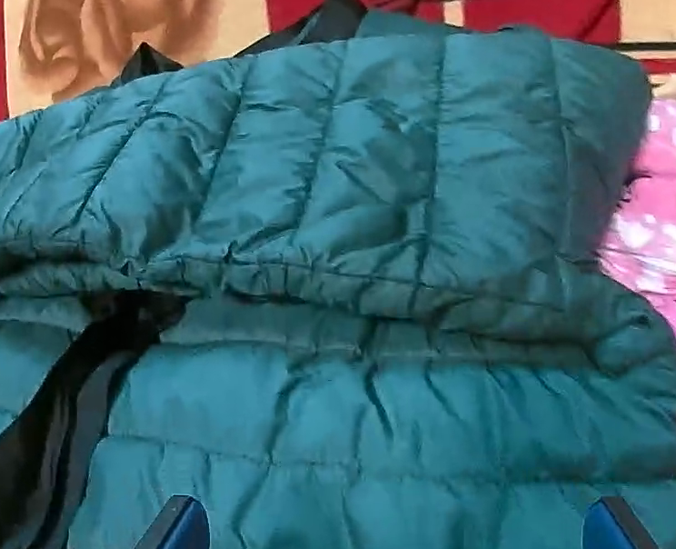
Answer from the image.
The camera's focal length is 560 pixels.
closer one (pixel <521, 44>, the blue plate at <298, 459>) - not in the image
farther from camera (pixel <73, 525> vs pixel <131, 215>) - pixel <131, 215>
pixel <240, 111> → pixel <269, 68> length - 3.4 centimetres
jacket pixel - <347, 421>
